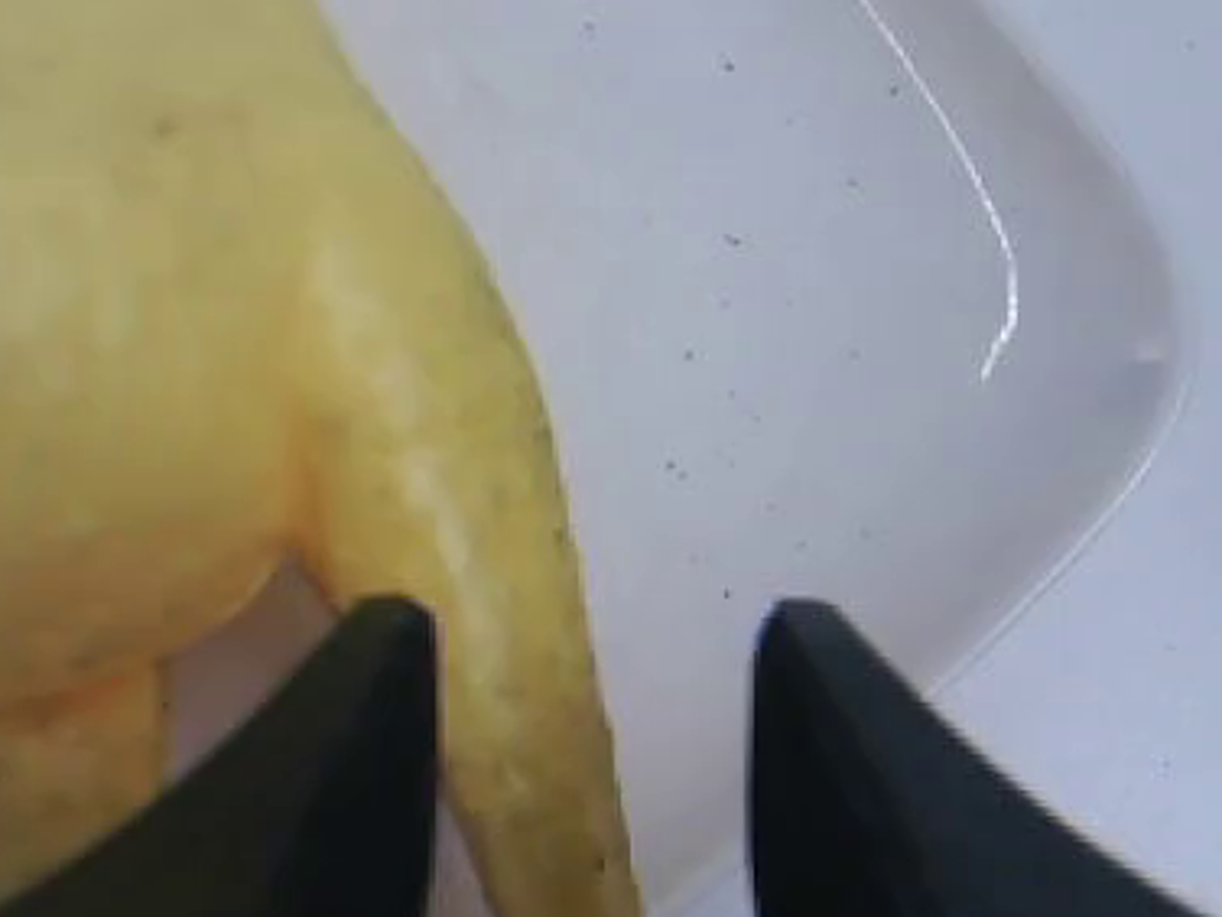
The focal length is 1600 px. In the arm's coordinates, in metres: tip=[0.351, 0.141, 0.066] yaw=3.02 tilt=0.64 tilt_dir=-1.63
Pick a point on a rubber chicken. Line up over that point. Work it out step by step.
Rubber chicken: at (11, 294)
Going straight down, the gripper lands at: (595, 803)
Offset right in the image ≈ -0.042 m
Offset up in the image ≈ 0.034 m
Image right, in the arm's axes = (cos(yaw), sin(yaw)) = (cos(3.02), sin(3.02)) = (-0.993, 0.121)
Image up, in the arm's axes = (-sin(yaw), cos(yaw)) = (-0.121, -0.993)
Move = offset right * image right + offset up * image up = -0.042 * (-0.993, 0.121) + 0.034 * (-0.121, -0.993) = (0.038, -0.039) m
Goal = tip + move = (0.351, 0.141) + (0.038, -0.039) = (0.389, 0.102) m
Distance to move = sqrt(0.038^2 + (-0.039)^2) = 0.054 m
Lined up before moving (within 0.02 m)? 0.054 >= 0.02, so no
